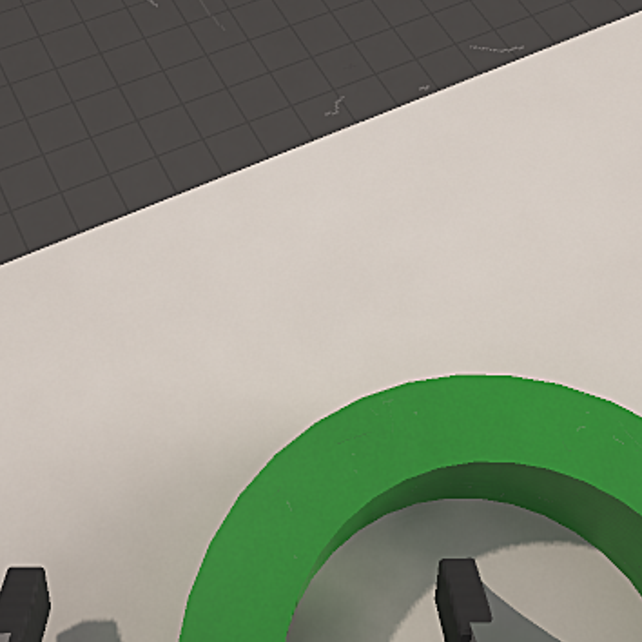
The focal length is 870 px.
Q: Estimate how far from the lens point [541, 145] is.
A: Around 0.221 metres
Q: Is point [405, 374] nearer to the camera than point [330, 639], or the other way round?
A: Point [330, 639]
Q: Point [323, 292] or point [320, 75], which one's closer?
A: Point [323, 292]
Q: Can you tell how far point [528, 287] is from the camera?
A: Around 0.201 metres
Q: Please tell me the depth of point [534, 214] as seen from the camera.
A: Around 0.211 metres
